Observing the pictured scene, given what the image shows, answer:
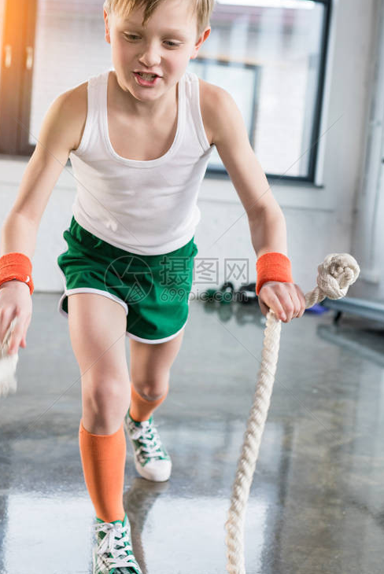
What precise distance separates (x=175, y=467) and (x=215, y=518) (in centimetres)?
23

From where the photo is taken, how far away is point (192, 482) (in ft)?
4.44

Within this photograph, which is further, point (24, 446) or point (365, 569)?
point (24, 446)

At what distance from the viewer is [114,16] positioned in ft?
3.12

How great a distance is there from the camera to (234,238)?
10.4 ft

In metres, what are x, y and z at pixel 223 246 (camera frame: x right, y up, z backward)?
(0.14, 0.19, -3.18)

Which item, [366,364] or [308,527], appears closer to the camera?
[308,527]

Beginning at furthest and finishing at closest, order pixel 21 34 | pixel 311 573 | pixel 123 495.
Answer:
pixel 21 34 → pixel 123 495 → pixel 311 573

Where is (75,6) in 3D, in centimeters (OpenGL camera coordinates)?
(-60, 145, -351)

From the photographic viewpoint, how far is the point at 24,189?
3.12ft

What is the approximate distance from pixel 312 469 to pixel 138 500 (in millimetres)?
416

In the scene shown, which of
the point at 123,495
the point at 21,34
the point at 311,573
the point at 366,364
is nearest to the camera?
the point at 311,573

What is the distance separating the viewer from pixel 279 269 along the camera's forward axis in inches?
36.2

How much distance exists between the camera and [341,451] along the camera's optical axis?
1.60 metres

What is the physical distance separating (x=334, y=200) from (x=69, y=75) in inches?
65.2

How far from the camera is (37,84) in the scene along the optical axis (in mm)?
3567

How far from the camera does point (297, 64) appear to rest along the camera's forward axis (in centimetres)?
400

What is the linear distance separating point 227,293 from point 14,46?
1.73 meters

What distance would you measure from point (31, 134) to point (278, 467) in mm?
2607

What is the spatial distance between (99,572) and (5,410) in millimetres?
808

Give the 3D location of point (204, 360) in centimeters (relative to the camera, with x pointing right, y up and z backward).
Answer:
(4, -26, -240)

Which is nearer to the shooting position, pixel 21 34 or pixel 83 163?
pixel 83 163

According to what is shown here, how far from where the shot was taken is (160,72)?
0.95 m
